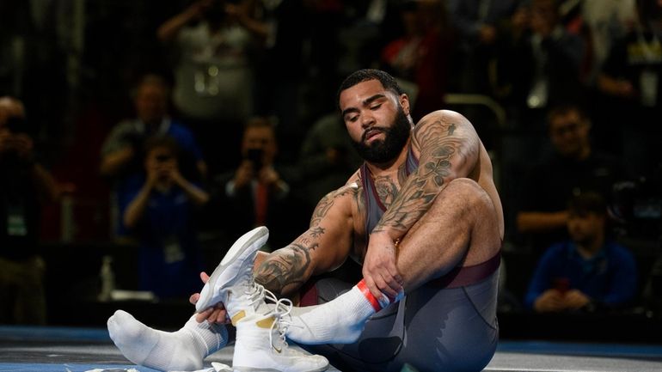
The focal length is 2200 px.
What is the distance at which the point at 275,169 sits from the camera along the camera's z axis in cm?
1327

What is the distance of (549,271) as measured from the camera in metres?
11.8

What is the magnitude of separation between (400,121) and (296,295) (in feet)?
2.37

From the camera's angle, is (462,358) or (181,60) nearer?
(462,358)

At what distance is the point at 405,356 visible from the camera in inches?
245

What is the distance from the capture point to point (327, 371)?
21.7ft

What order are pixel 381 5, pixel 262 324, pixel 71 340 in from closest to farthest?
pixel 262 324 → pixel 71 340 → pixel 381 5

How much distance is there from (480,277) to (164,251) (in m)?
6.50

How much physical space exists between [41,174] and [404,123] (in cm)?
585

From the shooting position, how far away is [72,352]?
8.32m

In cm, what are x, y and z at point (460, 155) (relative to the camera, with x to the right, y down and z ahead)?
(37, -9, 630)

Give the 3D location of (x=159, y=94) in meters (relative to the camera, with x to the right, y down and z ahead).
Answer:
(-1.02, -0.55, 13.08)

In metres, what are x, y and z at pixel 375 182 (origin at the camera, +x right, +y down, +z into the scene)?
(0.14, -0.01, 6.84)

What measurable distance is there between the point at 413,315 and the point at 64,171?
979 cm

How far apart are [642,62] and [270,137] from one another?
2444mm

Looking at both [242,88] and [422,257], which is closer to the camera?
[422,257]

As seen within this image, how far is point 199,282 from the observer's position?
12.3 meters

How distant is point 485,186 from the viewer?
6607 millimetres

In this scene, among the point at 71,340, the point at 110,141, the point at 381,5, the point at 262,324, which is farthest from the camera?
the point at 381,5

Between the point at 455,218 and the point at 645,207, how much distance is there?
4789 millimetres

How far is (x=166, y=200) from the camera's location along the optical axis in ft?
41.1

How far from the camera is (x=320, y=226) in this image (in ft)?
22.0

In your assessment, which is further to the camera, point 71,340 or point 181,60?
point 181,60
